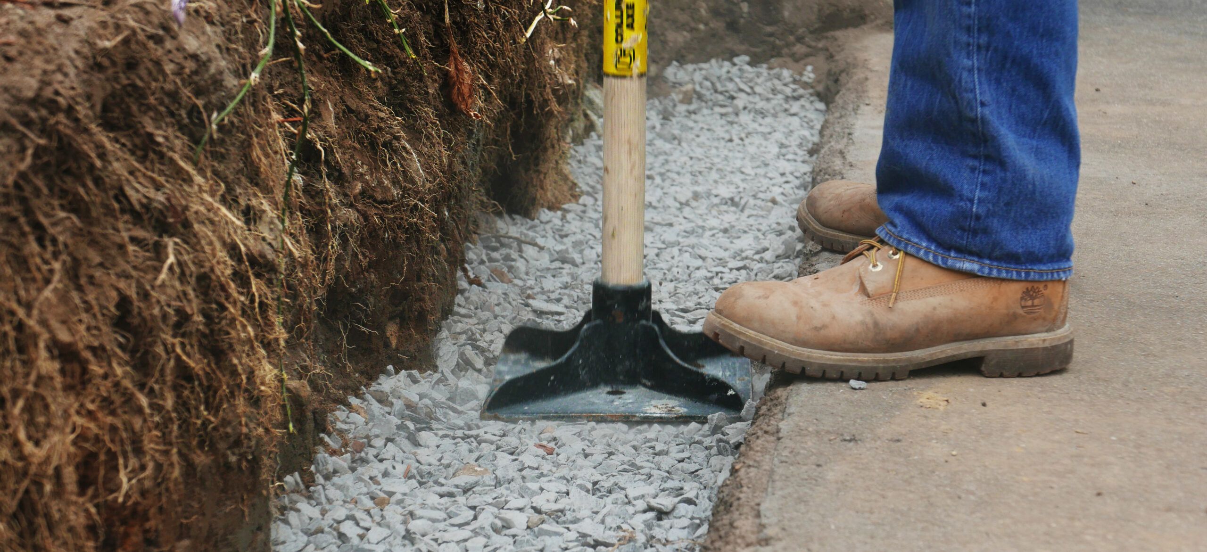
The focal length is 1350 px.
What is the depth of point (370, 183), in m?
1.238
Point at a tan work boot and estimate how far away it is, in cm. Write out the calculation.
Location: (896, 319)
Edge pixels: (707, 316), (1070, 330)
Span in the image = √((1070 - 707)² + (330 - 316)²) = 363 px
True span ≈ 30.5 cm
Distance = focal length × true span / span in the image = 1350 × 30.5 / 363 = 113.4 cm
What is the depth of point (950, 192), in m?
1.102
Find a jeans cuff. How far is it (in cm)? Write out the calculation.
Location: (968, 263)
Edge pixels: (876, 234), (1067, 278)
Span in the image = √((1067 - 876)² + (278 - 234)²) = 196 px
True span ≈ 16.3 cm
Distance = focal length × true span / span in the image = 1350 × 16.3 / 196 = 112.3 cm
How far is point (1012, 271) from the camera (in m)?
1.113
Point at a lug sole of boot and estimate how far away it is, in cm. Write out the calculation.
Location: (899, 362)
Edge pixels: (704, 330), (1070, 359)
Span in the image = √((1070 - 704)² + (359 - 330)²) = 367 px
True span ≈ 30.9 cm
Distance = focal length × true span / span in the image = 1350 × 30.9 / 367 = 113.7 cm
